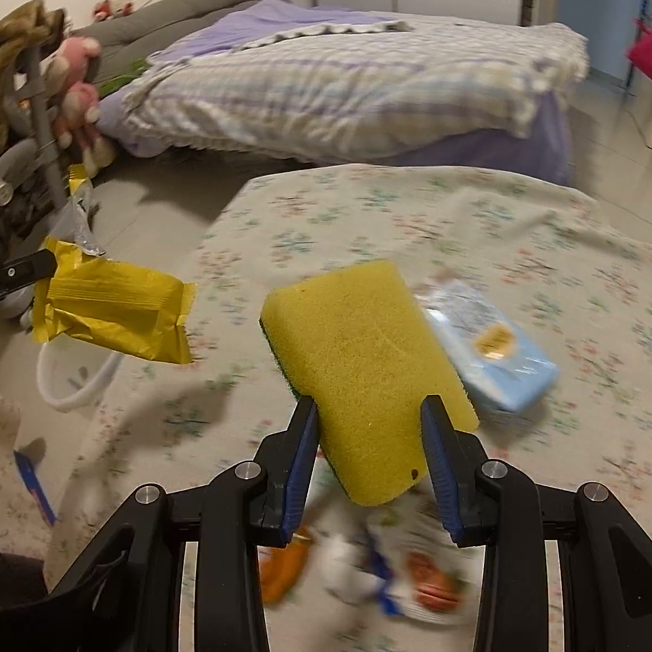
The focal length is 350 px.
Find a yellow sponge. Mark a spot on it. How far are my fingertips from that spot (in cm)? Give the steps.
Where the fingertips would meet: pixel (374, 413), depth ≈ 12.9 cm
Yellow sponge: pixel (364, 372), depth ≈ 12.1 cm
Forward = object depth − fingertip depth = 12.1 − 12.9 = -0.8 cm
Right of the fingertips ≈ -0.4 cm
Down from the fingertips ≈ -1.8 cm
Straight-line distance = √(forward² + right² + down²) = √((-0.8)² + (-0.4)² + (-1.8)²) = 2.0 cm
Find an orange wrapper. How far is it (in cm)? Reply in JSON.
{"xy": [286, 569], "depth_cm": 16.1}
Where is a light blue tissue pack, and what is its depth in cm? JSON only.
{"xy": [492, 349], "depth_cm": 21.8}
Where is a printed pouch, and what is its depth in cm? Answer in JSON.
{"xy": [424, 585], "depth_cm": 13.6}
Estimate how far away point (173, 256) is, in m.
0.812
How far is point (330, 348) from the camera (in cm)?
12.2
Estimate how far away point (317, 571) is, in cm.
17.1
